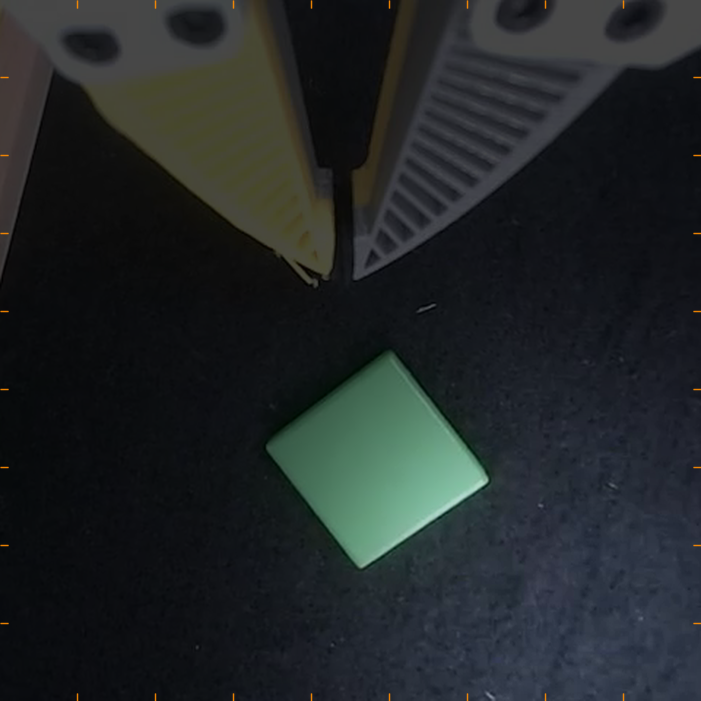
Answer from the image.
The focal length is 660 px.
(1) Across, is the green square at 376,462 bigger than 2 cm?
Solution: yes
